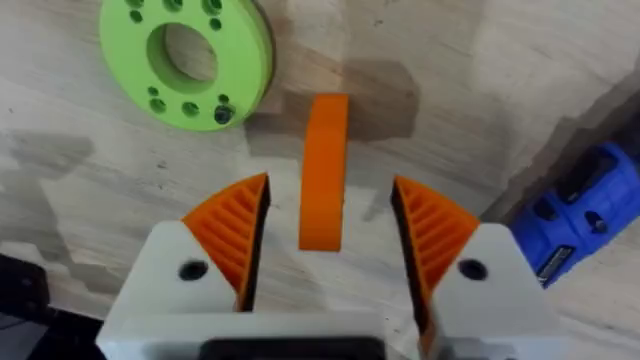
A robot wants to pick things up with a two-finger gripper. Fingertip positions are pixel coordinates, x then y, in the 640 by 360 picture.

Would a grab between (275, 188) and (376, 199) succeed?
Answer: Yes

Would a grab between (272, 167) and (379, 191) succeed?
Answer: Yes

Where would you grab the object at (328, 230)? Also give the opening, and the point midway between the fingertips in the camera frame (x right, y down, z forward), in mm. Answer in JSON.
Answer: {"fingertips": [[284, 175], [368, 178]], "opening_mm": 41, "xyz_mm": [1, 1, 179]}

